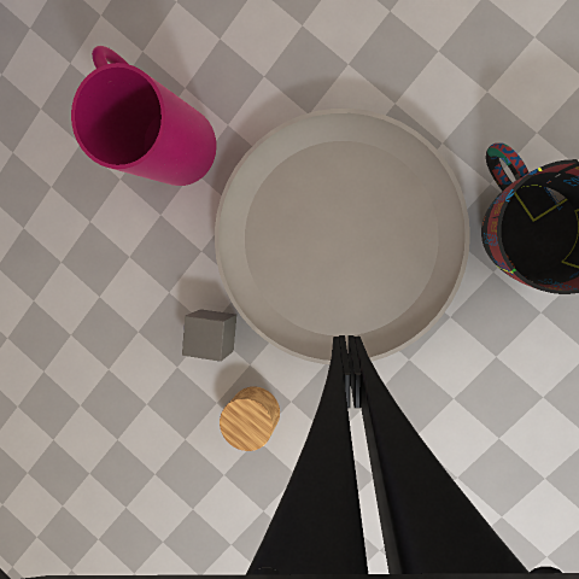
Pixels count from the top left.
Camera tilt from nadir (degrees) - 13 degrees
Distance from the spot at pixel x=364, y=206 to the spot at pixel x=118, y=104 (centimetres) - 23 centimeters
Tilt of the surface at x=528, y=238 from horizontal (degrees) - 0 degrees
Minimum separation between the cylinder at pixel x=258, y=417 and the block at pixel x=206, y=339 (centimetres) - 4 centimeters
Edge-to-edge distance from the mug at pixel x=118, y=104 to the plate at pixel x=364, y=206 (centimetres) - 3 centimeters
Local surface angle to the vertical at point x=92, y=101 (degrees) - 0 degrees
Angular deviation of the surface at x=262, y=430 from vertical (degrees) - 90 degrees
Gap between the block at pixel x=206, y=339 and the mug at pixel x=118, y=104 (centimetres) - 12 centimeters
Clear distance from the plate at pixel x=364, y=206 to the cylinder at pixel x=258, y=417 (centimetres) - 5 centimeters
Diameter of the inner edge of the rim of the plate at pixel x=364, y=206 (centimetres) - 22 centimeters
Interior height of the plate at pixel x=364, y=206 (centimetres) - 2 centimeters
